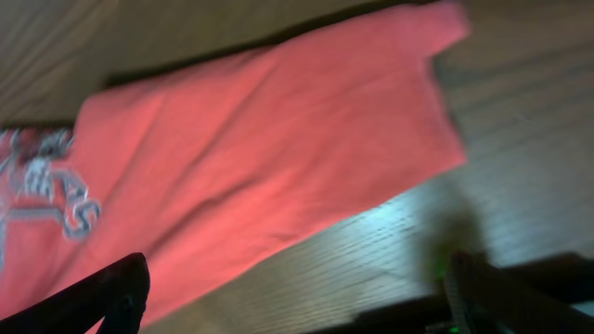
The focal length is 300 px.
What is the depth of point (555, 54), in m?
0.183
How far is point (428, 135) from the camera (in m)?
0.207
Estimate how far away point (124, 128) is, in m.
0.293
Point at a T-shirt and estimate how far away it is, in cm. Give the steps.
Location: (229, 153)
Endpoints: (201, 64), (259, 260)
Span in the image = sqrt((259 - 201)^2 + (260 - 64)^2) = 204 px
Real span ≈ 19.4 cm
Depth = focal length * real span / span in the image = 300 * 19.4 / 204 = 28.5 cm
